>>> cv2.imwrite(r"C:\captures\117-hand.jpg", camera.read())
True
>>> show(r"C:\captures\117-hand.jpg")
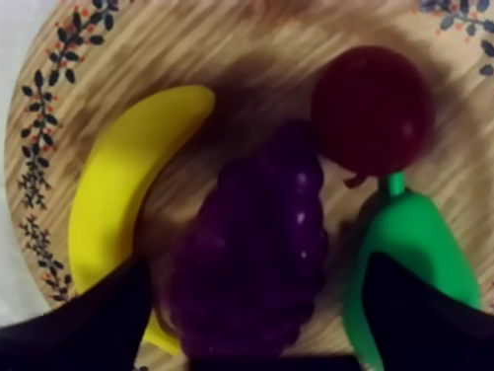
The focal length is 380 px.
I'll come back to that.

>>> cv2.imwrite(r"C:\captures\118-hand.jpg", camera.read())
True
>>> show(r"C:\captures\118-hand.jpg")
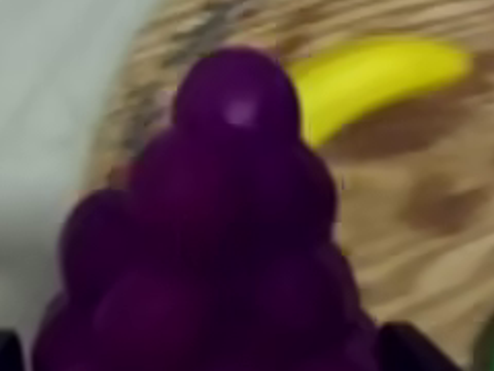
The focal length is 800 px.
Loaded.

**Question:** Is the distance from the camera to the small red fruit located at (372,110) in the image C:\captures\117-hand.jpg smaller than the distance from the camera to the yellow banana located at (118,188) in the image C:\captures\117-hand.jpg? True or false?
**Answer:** true

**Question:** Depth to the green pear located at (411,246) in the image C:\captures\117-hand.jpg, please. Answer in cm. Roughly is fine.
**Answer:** approximately 14 centimetres

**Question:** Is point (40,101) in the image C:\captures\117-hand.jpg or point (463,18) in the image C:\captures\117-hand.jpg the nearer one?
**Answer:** point (463,18) in the image C:\captures\117-hand.jpg

